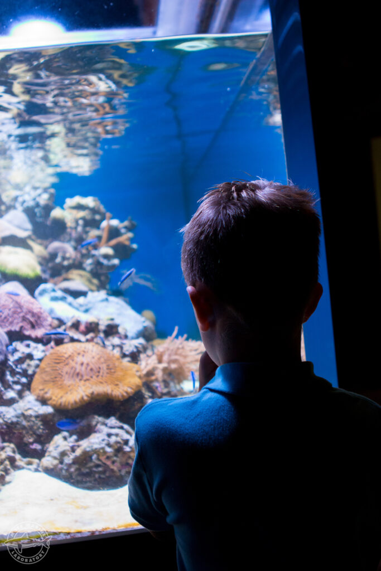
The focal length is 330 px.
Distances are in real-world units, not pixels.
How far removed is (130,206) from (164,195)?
4.51 ft

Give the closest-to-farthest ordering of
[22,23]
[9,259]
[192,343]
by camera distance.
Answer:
[22,23] → [9,259] → [192,343]

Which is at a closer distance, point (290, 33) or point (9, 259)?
point (290, 33)

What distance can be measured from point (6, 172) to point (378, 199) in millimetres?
9327

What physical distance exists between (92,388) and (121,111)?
665 centimetres

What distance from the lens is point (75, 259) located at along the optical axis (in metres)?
6.98

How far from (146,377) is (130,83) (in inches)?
214

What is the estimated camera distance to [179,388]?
4.90 m

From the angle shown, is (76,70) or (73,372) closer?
(73,372)

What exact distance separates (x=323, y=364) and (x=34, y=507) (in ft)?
8.63

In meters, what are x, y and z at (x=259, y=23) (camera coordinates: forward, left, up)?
(3.94, -0.81, 3.11)

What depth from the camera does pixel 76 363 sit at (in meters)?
3.94

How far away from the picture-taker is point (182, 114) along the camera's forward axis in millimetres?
8391

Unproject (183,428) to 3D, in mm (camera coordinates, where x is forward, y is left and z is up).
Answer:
(850, 17, -366)

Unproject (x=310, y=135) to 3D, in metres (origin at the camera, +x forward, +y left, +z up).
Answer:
(1.81, -0.65, 0.82)

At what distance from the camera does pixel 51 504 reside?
283 cm

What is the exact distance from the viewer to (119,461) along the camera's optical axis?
334 cm

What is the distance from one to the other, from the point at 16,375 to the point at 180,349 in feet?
7.81

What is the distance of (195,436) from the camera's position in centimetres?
83

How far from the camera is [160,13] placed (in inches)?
127

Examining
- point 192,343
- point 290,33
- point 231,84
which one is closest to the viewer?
point 290,33

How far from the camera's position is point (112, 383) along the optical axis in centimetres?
381

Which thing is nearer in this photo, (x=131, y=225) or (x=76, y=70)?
(x=76, y=70)
